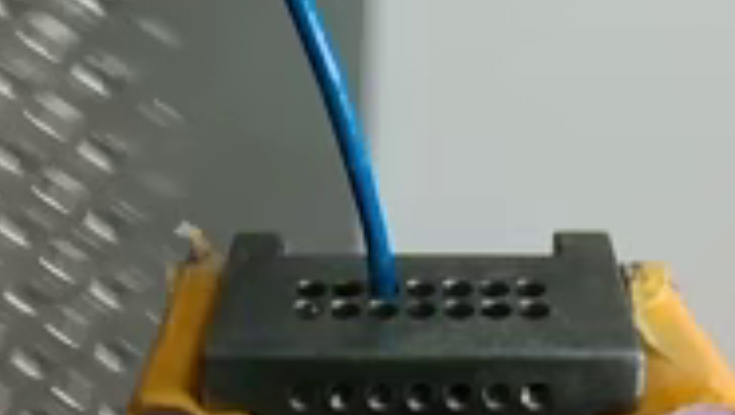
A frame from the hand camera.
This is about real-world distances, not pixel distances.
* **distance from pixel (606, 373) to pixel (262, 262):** 4 cm
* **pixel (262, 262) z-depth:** 12 cm
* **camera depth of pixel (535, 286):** 12 cm
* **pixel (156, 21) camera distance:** 26 cm
